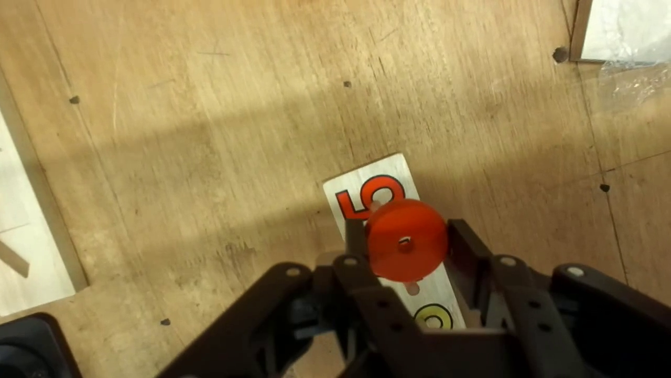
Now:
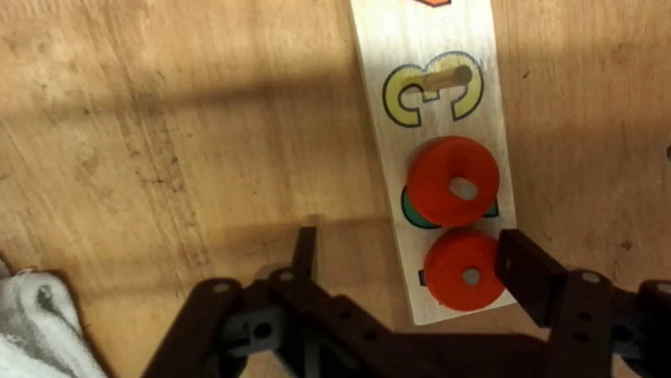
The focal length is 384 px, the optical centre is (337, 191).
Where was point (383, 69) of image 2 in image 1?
hidden
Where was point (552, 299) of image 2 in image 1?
on the gripper
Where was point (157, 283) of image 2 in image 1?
out of view
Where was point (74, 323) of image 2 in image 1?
out of view
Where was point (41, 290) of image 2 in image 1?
out of view
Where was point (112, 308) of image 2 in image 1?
out of view
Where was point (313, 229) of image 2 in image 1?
on the gripper
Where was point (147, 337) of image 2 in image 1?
out of view
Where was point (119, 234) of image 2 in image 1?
out of view
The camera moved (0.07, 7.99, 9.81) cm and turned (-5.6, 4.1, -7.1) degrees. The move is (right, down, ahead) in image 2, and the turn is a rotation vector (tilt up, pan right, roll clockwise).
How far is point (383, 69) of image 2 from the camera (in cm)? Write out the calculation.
In image 1: hidden, so can't triangulate
Estimated depth ~ 16.1 cm
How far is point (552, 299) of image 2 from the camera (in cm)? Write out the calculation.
In image 1: it moves with the camera, so can't triangulate
Estimated depth ~ 12.3 cm
